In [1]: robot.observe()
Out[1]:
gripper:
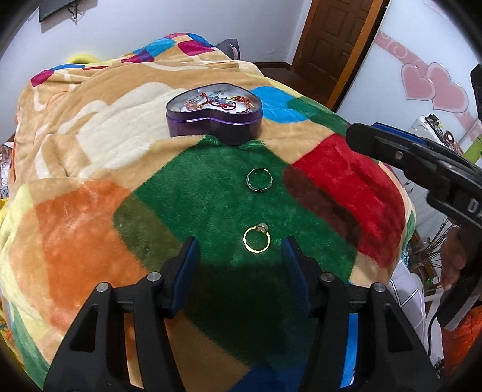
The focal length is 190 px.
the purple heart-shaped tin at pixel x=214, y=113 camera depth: 0.160 m.
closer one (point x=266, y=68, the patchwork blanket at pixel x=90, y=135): The patchwork blanket at pixel x=90, y=135.
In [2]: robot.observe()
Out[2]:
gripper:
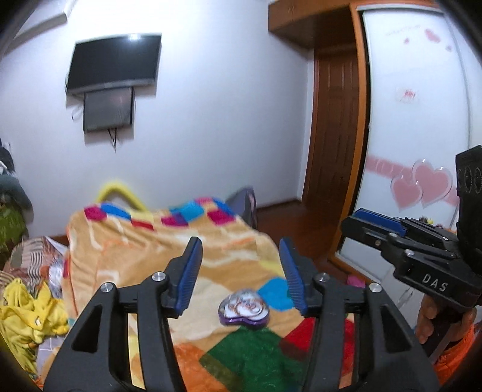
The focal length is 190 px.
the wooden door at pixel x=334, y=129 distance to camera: 1.727 m.
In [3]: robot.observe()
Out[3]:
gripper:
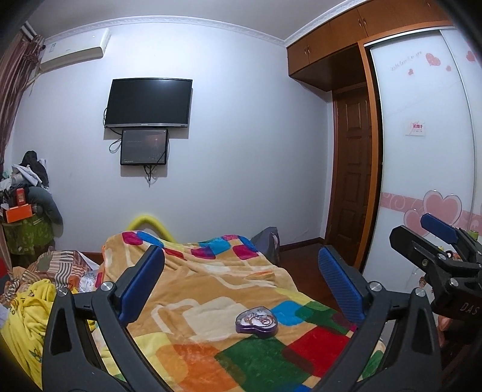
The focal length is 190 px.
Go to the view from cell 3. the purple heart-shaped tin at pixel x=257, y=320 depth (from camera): 0.384 m.
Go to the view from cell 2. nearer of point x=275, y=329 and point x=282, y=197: Point x=275, y=329.
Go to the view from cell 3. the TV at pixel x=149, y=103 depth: 1.236 m.
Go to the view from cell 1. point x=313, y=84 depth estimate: 1.622 m.
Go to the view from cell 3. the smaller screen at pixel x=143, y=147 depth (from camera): 1.287 m.
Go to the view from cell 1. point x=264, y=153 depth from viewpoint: 0.177 m.
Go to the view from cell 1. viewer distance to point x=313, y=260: 0.089 m.
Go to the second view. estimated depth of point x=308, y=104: 1.952 m.
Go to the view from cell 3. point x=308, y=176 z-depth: 2.059 m.
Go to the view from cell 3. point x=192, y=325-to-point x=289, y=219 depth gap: 1.676 m.
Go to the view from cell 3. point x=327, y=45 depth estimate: 1.149 m.
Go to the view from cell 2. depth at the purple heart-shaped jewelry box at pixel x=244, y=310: 0.325 m.
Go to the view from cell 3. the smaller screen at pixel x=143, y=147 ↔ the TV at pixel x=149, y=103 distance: 0.372 m.
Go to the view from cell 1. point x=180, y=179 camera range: 0.150 m.
